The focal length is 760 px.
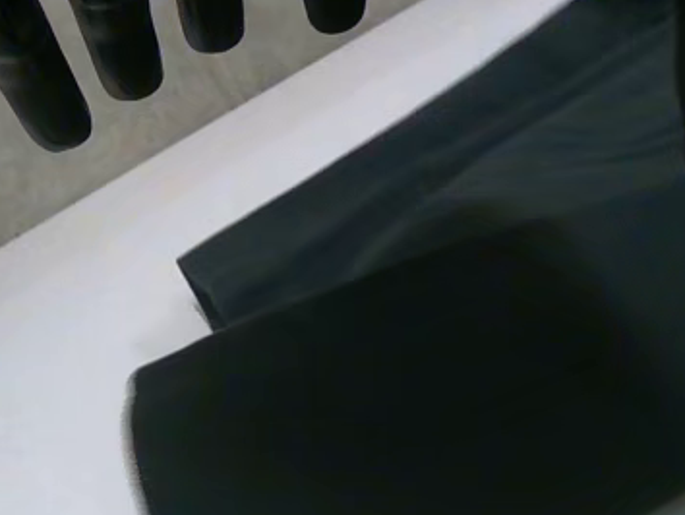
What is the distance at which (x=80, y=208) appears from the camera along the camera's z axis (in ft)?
2.140

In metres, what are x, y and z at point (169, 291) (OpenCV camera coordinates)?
(-0.100, 0.020, 0.441)

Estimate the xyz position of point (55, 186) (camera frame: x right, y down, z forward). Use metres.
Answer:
(-0.248, -0.060, 0.665)

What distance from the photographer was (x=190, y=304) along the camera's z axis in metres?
0.418

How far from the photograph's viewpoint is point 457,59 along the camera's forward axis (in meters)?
0.554

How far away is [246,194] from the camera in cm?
50.1

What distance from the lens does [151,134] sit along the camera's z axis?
2.253ft

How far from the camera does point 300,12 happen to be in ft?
2.340

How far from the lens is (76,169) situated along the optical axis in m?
0.669

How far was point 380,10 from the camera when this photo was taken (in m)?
0.741

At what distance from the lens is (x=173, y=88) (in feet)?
2.246
